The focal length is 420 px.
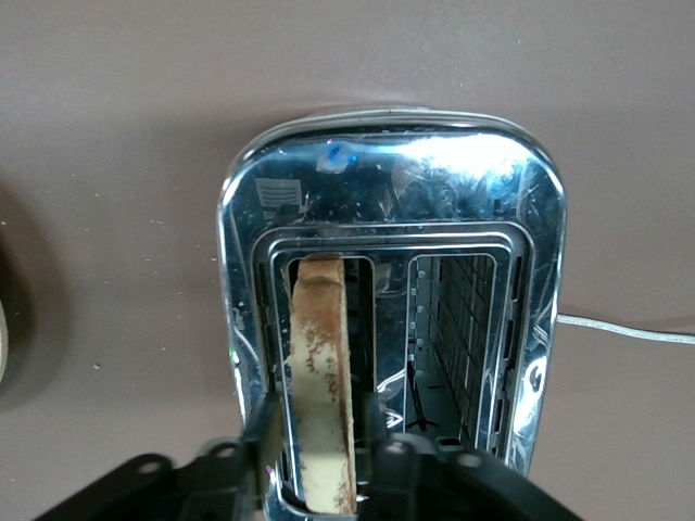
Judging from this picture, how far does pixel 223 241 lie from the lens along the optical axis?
0.177m

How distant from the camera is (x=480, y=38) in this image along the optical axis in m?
0.307

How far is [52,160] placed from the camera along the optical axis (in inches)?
13.36

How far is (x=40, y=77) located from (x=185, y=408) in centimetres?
31.9

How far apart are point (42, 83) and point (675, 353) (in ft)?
1.967

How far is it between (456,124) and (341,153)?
0.046 metres

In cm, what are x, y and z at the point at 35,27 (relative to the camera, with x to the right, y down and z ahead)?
(-23.0, -17.2, 30.6)

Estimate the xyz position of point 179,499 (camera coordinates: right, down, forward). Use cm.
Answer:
(-4.0, 5.6, 9.8)

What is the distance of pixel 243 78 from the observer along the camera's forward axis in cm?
31.7

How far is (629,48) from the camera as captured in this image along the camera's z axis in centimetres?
30.8

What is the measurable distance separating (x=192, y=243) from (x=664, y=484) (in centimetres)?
55.9

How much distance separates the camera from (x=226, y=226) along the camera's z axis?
0.569 ft

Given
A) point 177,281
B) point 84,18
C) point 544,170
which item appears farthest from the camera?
point 177,281

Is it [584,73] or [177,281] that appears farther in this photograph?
[177,281]

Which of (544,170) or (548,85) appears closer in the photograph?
(544,170)

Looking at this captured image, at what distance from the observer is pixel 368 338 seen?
197mm

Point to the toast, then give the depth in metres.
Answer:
[324,380], 0.144 metres

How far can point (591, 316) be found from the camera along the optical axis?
388mm
